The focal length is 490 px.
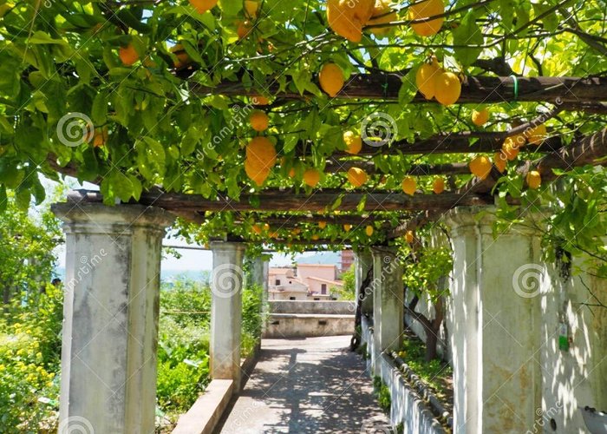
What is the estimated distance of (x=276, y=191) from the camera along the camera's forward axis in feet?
15.1

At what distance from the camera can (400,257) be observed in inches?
369

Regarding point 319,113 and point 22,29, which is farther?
point 319,113

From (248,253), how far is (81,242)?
6581 millimetres

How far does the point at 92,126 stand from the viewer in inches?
69.9

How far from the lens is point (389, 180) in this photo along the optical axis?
402cm

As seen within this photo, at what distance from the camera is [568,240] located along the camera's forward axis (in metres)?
2.66

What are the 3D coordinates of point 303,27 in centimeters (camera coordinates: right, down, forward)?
(0, -62, 160)

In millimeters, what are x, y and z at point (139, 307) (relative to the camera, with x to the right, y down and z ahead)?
(-1337, 737, 3980)

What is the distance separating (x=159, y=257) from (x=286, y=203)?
1241 mm

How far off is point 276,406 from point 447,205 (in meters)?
5.40

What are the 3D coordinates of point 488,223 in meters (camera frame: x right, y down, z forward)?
(1.55, 0.05, 4.09)

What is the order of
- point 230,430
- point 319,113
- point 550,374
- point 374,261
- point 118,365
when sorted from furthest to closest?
point 374,261 > point 230,430 > point 550,374 > point 118,365 > point 319,113

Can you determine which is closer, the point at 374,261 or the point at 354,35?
the point at 354,35

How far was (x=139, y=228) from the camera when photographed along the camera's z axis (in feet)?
13.0

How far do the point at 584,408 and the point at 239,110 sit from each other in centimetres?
353

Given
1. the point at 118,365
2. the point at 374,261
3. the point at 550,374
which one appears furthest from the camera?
the point at 374,261

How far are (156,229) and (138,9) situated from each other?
9.45ft

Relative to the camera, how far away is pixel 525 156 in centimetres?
359

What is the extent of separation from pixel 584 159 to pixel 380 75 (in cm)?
137

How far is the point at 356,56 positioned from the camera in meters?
2.04

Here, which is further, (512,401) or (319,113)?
(512,401)

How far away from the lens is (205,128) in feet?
6.19
